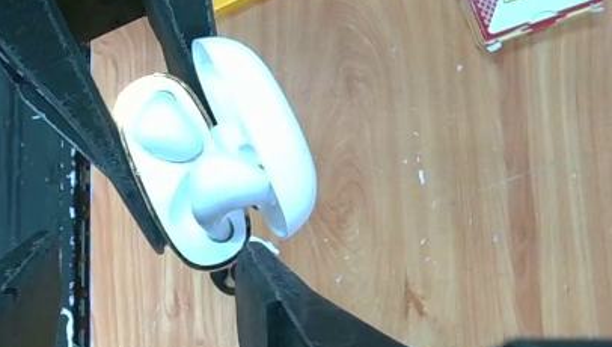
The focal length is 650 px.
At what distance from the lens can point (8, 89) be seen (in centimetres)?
42.3

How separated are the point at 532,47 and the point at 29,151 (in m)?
0.326

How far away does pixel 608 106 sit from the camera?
1.355 feet

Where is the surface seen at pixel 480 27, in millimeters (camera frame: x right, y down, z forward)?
(97, -84, 400)

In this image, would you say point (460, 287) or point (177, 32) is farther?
point (460, 287)

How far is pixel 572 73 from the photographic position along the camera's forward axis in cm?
41.6

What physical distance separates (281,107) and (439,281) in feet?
0.916

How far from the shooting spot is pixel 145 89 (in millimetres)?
162

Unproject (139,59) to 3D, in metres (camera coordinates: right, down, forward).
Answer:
(-0.113, -0.077, 0.425)

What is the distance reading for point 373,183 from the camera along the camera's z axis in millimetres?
412

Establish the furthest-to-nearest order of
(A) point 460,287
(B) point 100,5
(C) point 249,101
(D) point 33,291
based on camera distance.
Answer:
(A) point 460,287
(B) point 100,5
(C) point 249,101
(D) point 33,291

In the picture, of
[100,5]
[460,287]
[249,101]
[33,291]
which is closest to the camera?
[33,291]

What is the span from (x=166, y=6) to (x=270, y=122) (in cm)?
4.3

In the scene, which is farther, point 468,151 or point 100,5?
point 468,151

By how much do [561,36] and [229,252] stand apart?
322 mm

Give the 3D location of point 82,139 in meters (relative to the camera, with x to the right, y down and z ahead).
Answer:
(-0.065, -0.010, 0.179)

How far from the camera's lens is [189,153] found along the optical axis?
15.5 cm

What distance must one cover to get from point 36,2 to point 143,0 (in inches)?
1.66

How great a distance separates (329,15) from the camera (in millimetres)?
423

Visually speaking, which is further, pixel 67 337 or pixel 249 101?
pixel 67 337

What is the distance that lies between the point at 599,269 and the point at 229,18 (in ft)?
0.865

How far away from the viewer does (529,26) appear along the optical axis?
399mm

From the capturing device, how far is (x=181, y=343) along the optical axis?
404 mm
